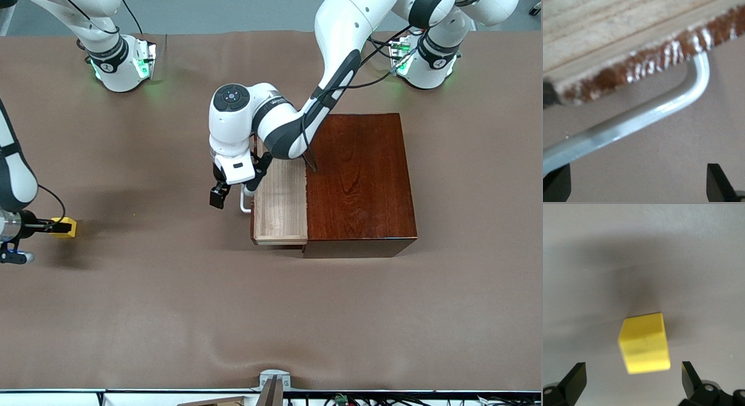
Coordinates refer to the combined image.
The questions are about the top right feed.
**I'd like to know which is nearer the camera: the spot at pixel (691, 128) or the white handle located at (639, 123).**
the white handle located at (639, 123)

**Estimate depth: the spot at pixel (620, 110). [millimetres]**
265mm

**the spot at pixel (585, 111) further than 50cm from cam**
no

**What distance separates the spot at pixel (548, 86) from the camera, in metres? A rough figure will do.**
0.09m

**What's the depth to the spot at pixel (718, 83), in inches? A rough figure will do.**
11in

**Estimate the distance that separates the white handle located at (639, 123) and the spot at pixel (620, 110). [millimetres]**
132mm

